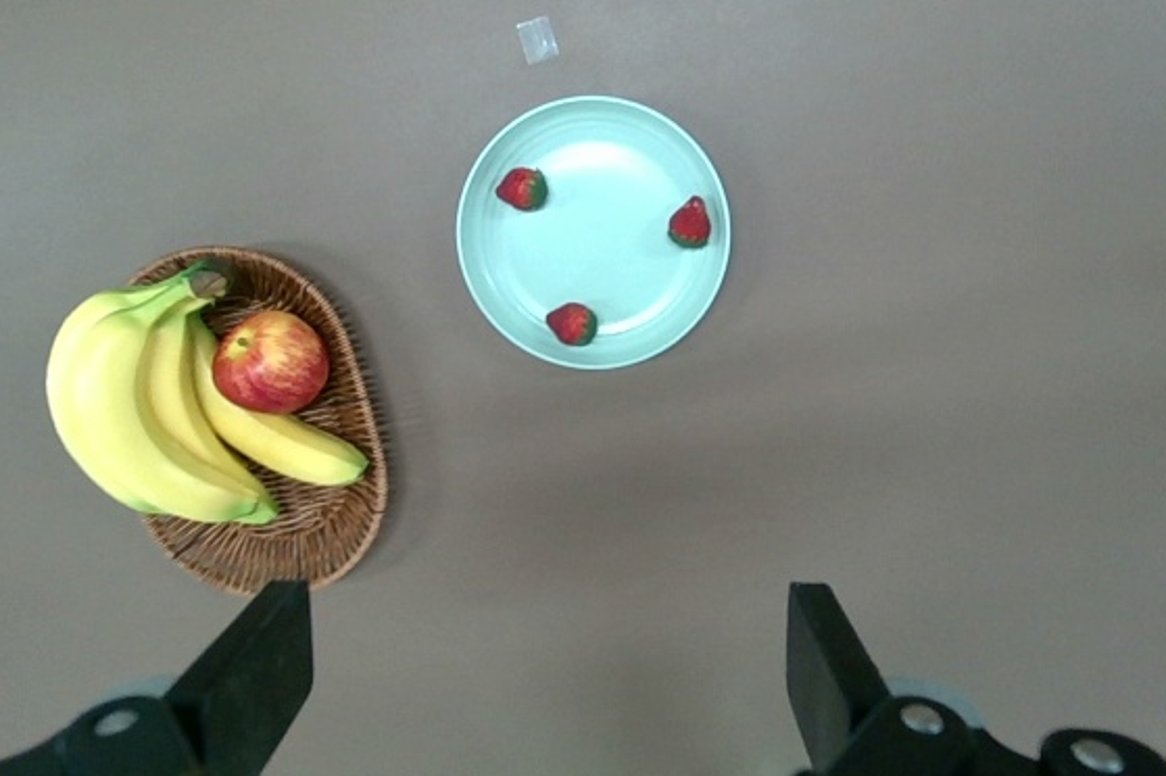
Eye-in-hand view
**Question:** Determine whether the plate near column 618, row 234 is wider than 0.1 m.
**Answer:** yes

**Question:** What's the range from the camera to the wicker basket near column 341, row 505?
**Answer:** 63.8 cm

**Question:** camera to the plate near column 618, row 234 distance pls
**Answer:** 60.2 cm

